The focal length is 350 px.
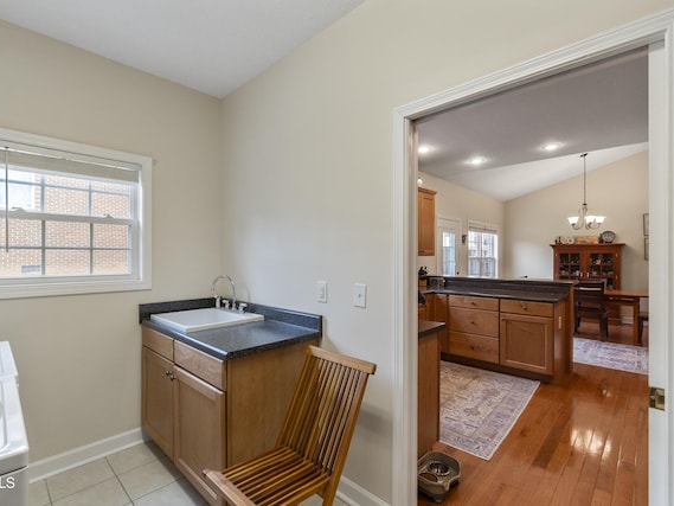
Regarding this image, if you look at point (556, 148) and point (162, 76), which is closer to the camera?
point (162, 76)

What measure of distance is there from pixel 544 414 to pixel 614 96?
2.54 meters

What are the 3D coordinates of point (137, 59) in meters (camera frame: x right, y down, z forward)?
(-1.35, -1.31, 2.35)

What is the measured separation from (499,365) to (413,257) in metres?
2.99

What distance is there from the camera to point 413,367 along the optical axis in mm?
1710

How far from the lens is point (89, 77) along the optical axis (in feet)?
7.44

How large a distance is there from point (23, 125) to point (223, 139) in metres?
1.27

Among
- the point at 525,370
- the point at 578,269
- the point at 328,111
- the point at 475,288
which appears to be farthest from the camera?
the point at 578,269

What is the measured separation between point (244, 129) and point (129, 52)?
0.85 metres

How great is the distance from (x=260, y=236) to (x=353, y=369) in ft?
4.37

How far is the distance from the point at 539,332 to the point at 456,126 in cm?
228

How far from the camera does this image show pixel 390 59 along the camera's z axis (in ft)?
5.69

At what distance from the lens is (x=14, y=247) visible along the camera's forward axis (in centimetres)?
207

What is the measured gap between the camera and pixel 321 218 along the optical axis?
2073 millimetres

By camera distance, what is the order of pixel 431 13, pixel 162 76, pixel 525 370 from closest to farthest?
pixel 431 13 → pixel 162 76 → pixel 525 370

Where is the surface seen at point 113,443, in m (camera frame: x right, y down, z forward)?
(-1.53, 1.30, 2.36)

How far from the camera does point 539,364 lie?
12.1 feet

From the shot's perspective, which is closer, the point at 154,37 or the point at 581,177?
the point at 154,37

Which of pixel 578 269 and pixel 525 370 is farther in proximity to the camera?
pixel 578 269

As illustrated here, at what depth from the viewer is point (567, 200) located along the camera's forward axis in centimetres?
829

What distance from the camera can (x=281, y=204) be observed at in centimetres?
235

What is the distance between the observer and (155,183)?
8.45ft

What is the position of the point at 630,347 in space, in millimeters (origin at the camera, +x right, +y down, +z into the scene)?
(4272, 1379, 5157)
